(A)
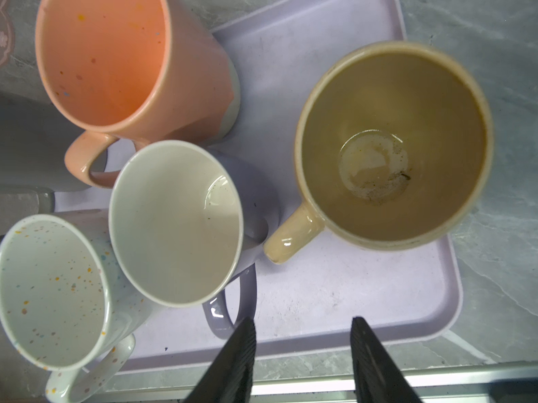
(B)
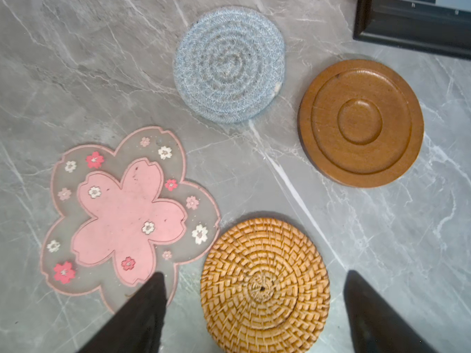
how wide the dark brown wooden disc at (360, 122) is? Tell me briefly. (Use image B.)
Probably around 11.1 centimeters.
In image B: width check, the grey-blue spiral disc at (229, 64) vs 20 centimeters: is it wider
nope
